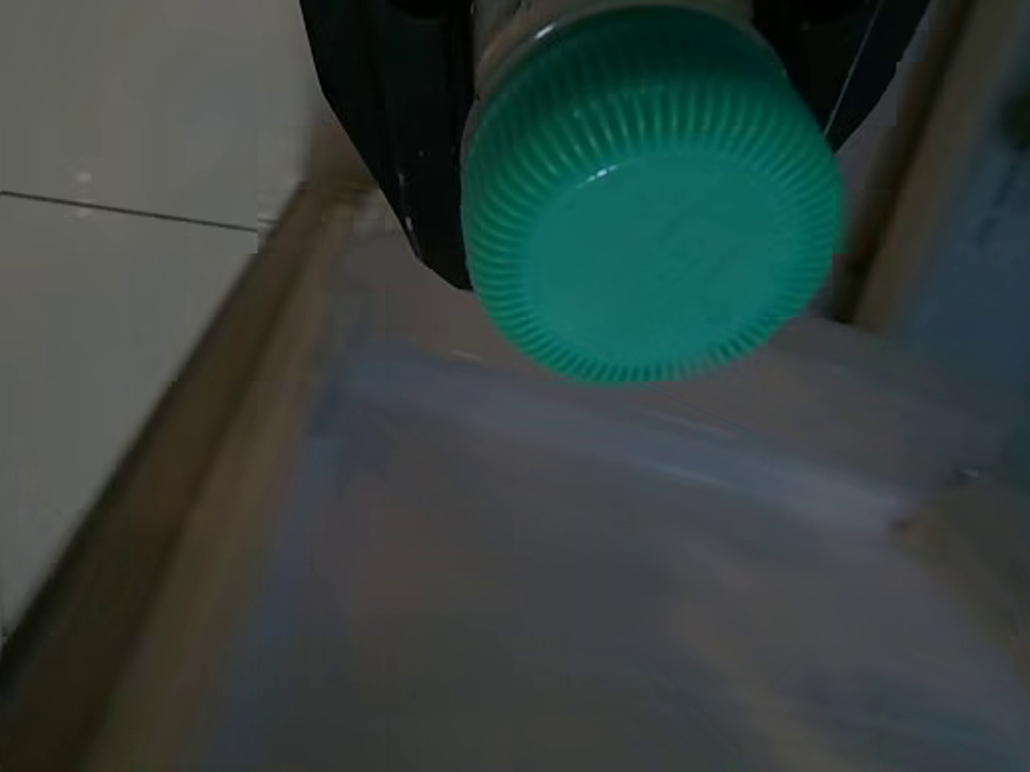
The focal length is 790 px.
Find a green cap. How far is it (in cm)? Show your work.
Position in the image: (653, 208)
Endpoints: (473, 280), (807, 113)
Apparent span = √((807 − 473)² + (280 − 113)²) = 373 px
Actual span ≈ 3.0 cm
Depth = focal length × actual span / apparent span = 790 × 3.0 / 373 = 6.4 cm
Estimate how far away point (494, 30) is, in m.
0.068
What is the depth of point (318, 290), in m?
0.362
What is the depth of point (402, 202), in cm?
8.0
